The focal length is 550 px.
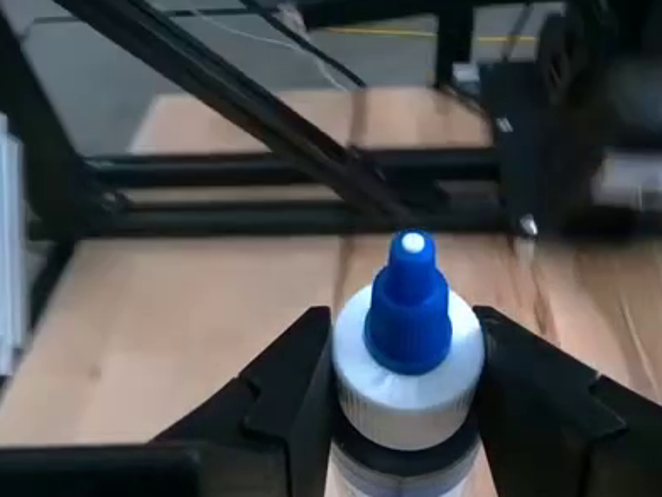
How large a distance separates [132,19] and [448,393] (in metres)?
0.261

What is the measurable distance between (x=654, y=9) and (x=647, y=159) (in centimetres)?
10.3

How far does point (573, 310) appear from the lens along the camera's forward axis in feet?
1.035

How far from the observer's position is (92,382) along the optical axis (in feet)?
1.032

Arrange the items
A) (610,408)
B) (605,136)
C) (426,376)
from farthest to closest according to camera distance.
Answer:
(605,136) → (426,376) → (610,408)

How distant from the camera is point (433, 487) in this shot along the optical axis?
0.338 ft

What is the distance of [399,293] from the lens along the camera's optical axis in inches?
3.25

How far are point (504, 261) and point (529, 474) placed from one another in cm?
28.4

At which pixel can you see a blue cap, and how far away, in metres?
[407,310], 0.083 metres

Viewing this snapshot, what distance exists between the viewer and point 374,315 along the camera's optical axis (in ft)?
0.290

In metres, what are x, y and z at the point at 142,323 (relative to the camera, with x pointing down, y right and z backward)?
(0.046, -0.115, -0.340)

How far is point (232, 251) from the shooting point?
37.6 centimetres

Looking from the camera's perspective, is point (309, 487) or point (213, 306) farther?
point (213, 306)

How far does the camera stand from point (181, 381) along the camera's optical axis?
0.309 meters

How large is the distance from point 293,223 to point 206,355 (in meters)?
0.107

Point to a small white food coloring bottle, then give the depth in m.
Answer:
[399, 435], 0.093 m

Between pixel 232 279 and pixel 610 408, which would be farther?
pixel 232 279

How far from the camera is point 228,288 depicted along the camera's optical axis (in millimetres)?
353

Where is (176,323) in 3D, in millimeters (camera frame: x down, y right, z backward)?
(45, -93, -338)
